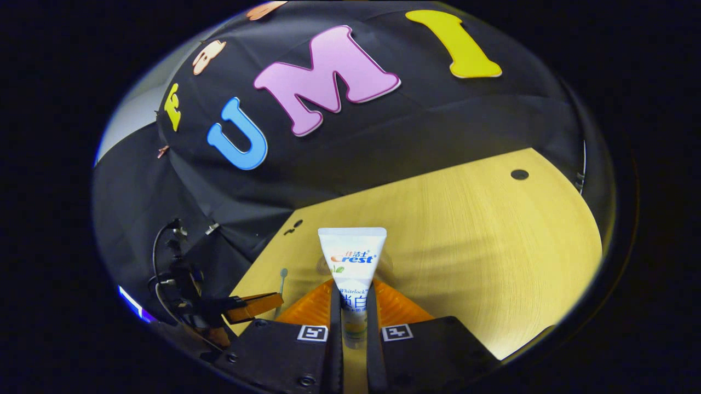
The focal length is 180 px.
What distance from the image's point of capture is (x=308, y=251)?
1.801ft

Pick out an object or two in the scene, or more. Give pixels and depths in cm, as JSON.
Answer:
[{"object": "toothbrush", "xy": [281, 287], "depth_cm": 42.9}, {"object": "toothpaste", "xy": [352, 259], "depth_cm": 10.9}, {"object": "table", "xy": [493, 262], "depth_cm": 20.3}]

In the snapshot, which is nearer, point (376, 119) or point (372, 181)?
point (376, 119)

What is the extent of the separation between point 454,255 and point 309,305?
0.908 ft

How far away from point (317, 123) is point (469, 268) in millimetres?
549

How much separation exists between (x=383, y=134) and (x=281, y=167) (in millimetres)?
409

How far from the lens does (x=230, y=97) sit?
41.0 centimetres

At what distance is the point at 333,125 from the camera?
47.0 cm

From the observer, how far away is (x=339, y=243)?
0.360 ft

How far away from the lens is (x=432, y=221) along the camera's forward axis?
1.217ft

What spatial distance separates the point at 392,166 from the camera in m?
0.554

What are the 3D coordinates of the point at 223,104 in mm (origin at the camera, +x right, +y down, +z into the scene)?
(-484, -419, 432)

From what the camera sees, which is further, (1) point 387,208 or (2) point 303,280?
(1) point 387,208

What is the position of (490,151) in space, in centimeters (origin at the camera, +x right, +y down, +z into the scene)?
(43.4, -17.8, 39.8)

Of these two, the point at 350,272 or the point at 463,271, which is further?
the point at 463,271

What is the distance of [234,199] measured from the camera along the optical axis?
0.882 metres

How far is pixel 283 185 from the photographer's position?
727 millimetres

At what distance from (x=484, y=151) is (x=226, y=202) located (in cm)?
127.3
